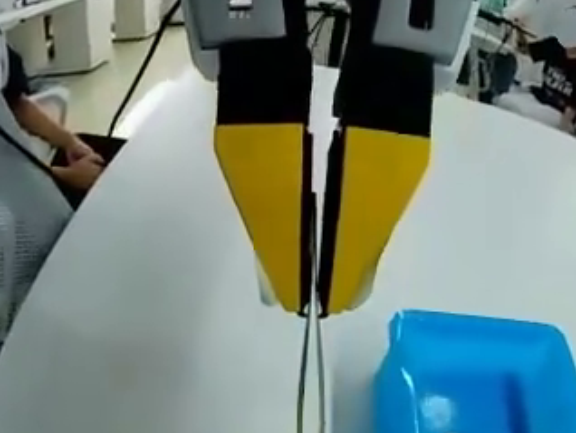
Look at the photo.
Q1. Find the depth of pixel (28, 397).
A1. 0.177 m

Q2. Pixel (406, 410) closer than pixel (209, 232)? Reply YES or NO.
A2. YES

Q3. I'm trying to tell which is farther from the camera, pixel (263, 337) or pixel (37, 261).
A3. pixel (37, 261)

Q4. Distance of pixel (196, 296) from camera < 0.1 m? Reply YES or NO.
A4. NO

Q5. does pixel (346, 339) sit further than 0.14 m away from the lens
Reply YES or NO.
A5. YES

